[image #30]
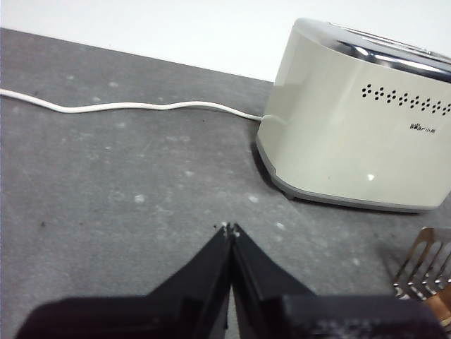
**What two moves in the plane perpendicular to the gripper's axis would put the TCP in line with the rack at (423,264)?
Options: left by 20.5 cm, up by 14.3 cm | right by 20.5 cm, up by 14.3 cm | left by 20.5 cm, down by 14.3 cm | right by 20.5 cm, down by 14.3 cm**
right by 20.5 cm, down by 14.3 cm

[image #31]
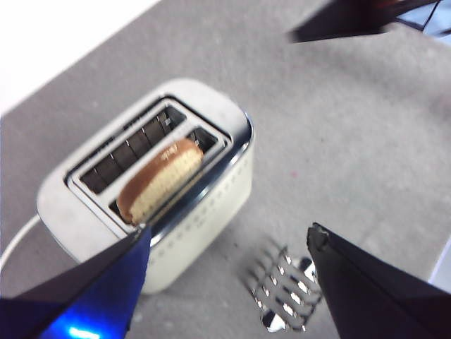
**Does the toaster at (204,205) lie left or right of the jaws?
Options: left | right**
left

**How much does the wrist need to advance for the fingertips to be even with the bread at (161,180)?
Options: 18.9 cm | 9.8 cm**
18.9 cm

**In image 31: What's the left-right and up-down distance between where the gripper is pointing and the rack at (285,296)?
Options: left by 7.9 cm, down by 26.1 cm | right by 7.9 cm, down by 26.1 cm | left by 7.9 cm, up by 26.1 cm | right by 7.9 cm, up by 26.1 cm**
right by 7.9 cm, down by 26.1 cm

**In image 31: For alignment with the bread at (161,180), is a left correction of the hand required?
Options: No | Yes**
Yes

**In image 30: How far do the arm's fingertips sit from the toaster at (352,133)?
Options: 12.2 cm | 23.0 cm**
23.0 cm

